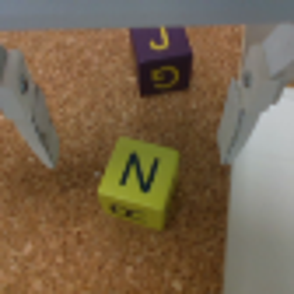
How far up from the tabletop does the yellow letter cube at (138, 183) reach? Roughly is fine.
about 3 cm
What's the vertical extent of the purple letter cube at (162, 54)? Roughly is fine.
about 3 cm
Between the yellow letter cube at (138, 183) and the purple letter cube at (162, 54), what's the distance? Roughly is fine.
about 9 cm
